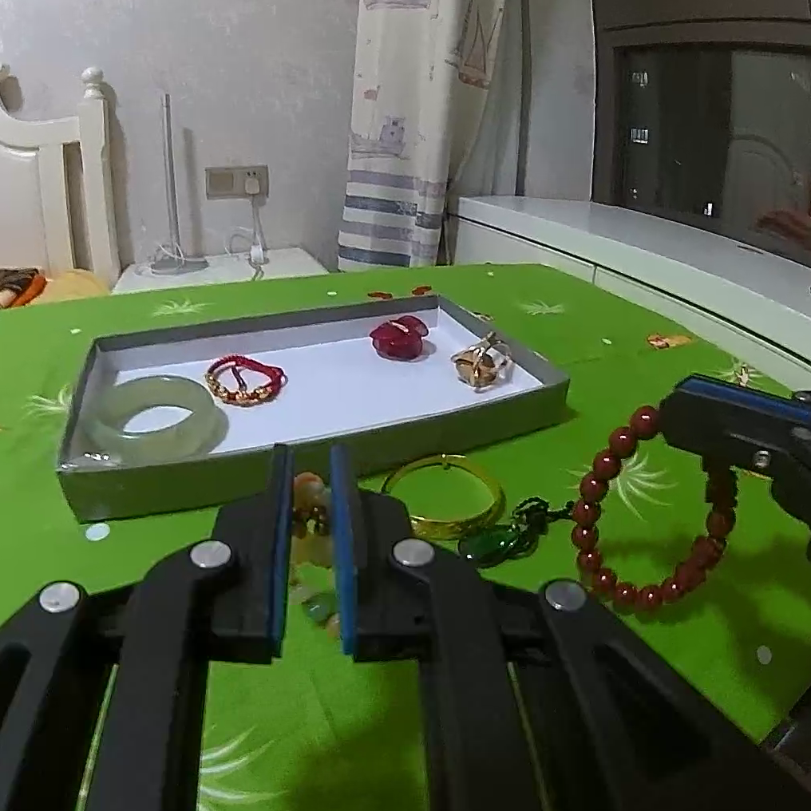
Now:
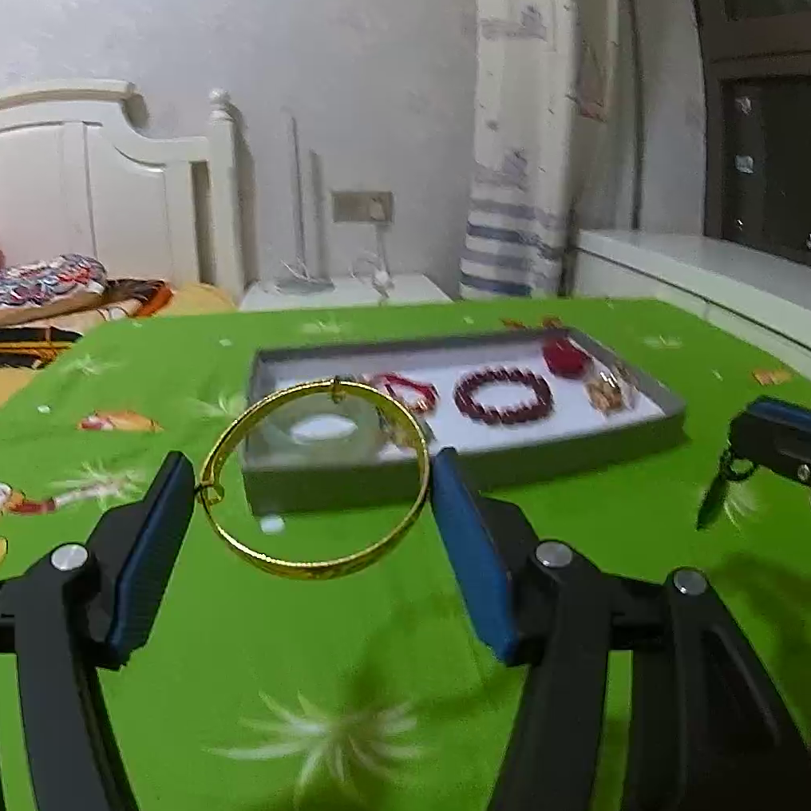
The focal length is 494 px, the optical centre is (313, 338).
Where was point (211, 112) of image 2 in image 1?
[84, 92]
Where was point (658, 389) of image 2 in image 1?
[536, 360]
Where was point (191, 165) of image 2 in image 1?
[64, 147]
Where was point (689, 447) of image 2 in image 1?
[572, 422]
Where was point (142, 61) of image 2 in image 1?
[18, 41]
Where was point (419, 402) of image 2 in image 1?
[262, 386]
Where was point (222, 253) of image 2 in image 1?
[96, 236]
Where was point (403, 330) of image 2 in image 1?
[261, 306]
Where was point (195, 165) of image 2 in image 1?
[68, 147]
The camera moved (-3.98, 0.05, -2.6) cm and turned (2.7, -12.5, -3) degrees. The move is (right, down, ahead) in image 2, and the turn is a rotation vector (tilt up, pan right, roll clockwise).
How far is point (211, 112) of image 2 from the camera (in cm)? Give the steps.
Same point in image 1: (84, 92)
Lens distortion: too large to triangulate
Estimated depth ~ 125.2 cm
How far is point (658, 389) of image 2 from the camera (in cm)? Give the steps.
Same point in image 1: (536, 360)
Lens distortion: too large to triangulate
Estimated depth ~ 28.6 cm
